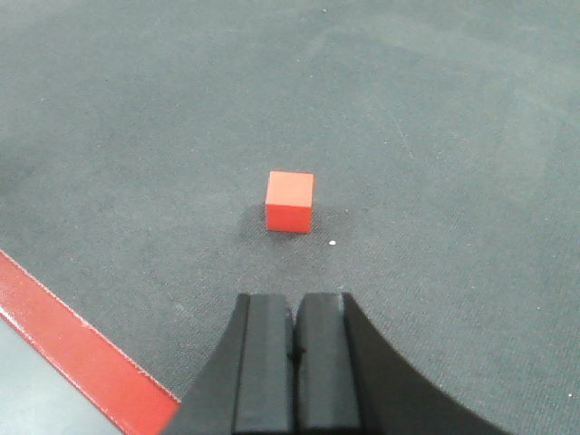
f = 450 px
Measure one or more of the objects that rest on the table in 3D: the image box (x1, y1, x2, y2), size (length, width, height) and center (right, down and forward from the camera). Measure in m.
red cube: [266, 171, 314, 233], [0.035, 0.034, 0.033], [0.000, -0.010, 0.346] m

